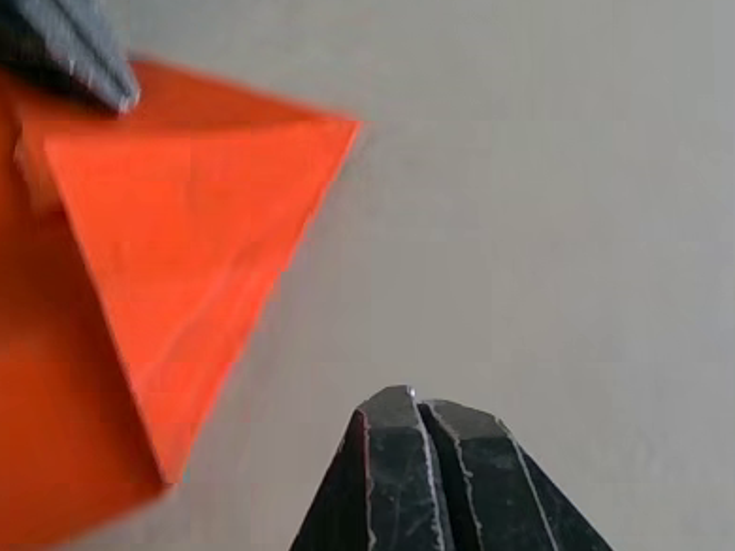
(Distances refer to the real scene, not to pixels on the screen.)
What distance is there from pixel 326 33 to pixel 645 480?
14.1 centimetres

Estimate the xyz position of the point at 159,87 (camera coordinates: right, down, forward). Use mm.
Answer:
(-50, -45, 181)

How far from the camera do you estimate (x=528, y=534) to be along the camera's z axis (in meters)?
0.064

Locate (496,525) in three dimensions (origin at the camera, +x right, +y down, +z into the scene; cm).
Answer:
(1.1, 2.2, 6.4)

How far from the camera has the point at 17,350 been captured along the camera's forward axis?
0.130 m

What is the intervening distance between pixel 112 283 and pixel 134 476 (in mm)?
40

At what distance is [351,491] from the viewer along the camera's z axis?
69 millimetres

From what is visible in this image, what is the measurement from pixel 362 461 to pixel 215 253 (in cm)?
8.7

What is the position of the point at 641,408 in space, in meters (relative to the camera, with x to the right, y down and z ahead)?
(0.054, 0.026, 0.144)

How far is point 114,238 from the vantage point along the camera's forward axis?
0.484 feet

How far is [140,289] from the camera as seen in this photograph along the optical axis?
142mm

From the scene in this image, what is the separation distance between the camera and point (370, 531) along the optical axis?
0.205ft

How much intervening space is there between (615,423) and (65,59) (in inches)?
5.30

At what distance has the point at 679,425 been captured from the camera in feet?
0.468

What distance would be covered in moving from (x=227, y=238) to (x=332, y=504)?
0.093 meters

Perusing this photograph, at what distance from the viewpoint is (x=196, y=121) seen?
169 millimetres

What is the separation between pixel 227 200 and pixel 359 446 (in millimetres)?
95

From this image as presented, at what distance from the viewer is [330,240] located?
16.3 cm
